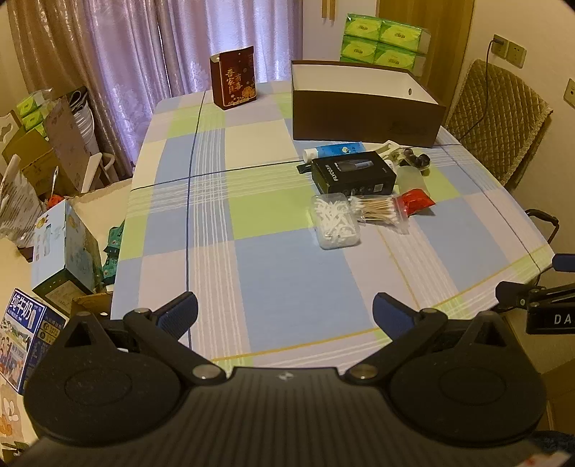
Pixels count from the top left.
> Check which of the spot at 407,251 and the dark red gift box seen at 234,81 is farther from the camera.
dark red gift box seen at 234,81
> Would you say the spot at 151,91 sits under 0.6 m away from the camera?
No.
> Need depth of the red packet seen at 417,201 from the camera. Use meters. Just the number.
0.405
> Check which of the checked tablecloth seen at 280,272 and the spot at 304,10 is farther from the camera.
spot at 304,10
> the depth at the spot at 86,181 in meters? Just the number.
1.033
